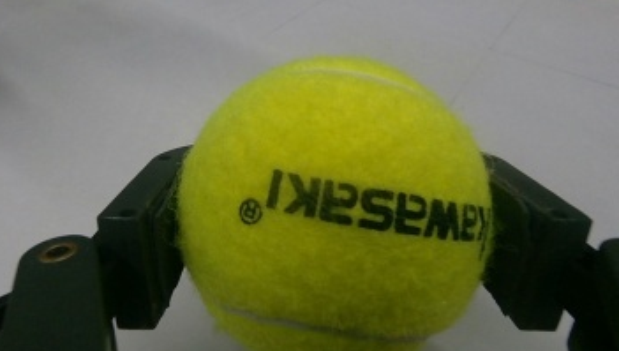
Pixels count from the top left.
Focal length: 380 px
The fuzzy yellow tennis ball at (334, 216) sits 5 cm from the camera.
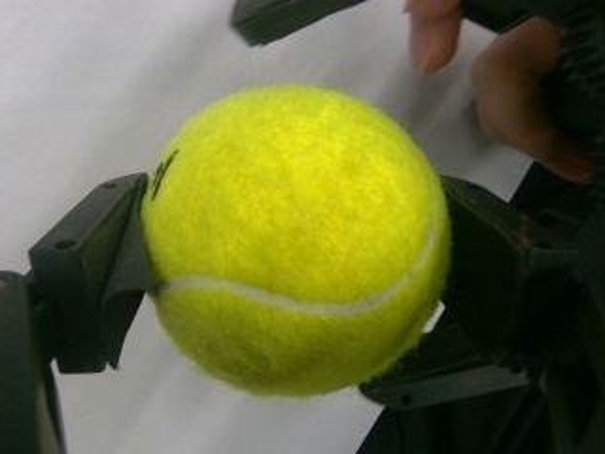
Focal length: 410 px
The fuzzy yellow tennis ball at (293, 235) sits 6 cm from the camera.
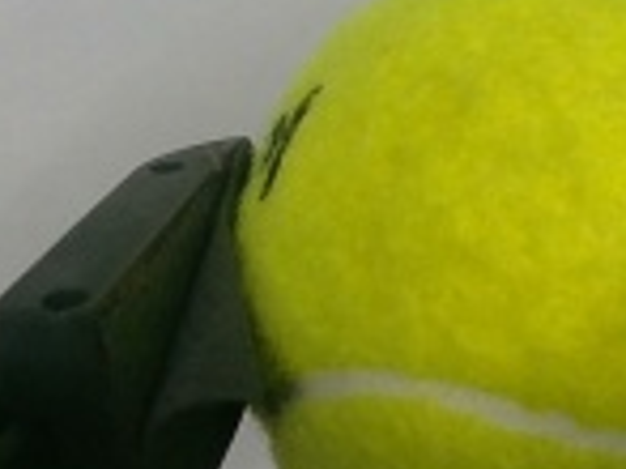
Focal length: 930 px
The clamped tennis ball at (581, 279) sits 6 cm from the camera.
